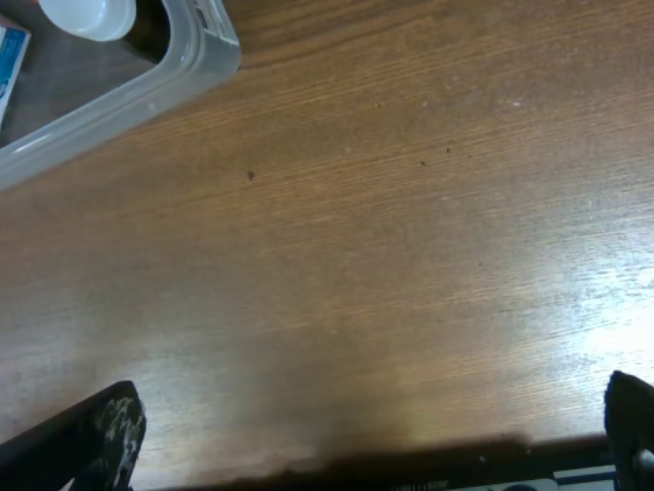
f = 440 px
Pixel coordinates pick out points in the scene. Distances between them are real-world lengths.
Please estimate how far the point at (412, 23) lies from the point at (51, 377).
about 0.397 metres
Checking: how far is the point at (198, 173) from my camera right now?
about 0.312 metres
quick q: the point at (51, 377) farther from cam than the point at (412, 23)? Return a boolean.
true
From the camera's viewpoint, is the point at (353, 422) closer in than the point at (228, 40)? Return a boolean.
false
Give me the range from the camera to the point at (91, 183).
about 0.328 metres
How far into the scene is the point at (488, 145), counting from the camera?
about 0.271 metres
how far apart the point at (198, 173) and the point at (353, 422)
about 0.222 metres
